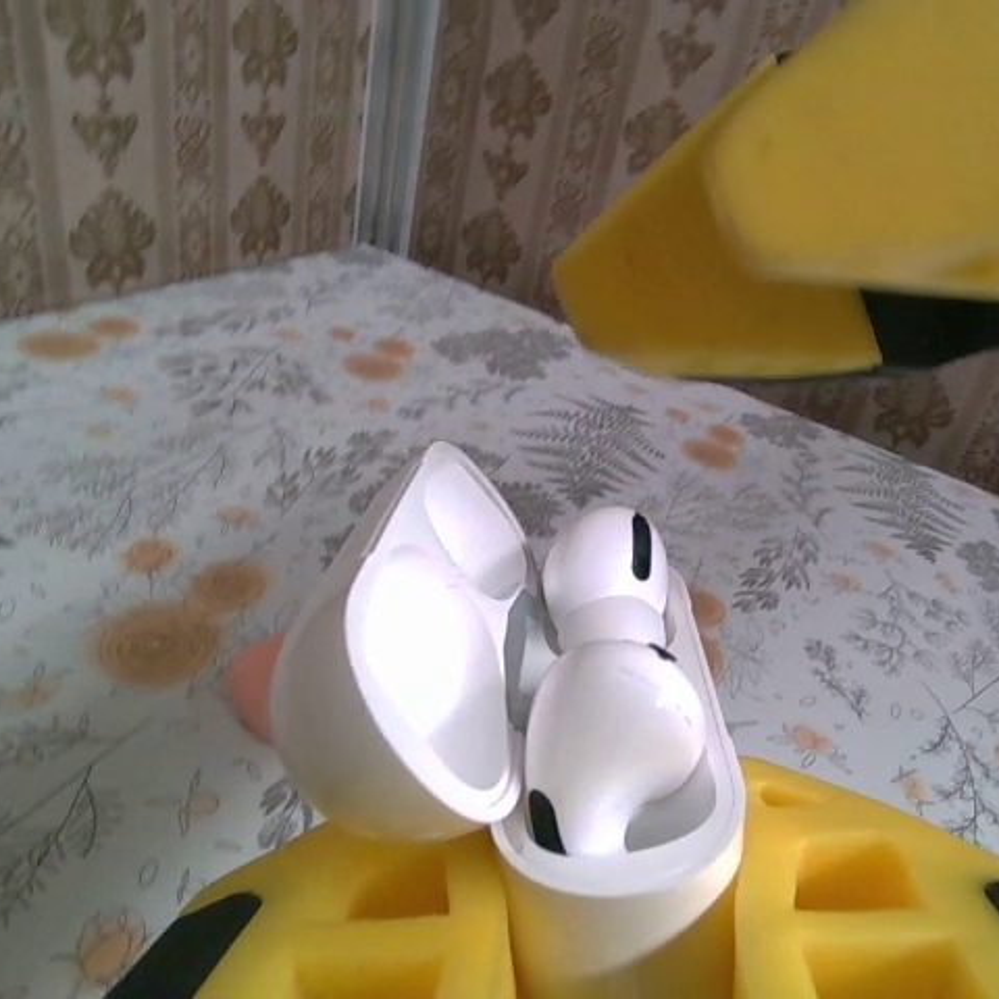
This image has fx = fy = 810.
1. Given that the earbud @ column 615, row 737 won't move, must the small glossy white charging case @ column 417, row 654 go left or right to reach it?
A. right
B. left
A. right
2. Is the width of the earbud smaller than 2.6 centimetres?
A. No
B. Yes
B. Yes
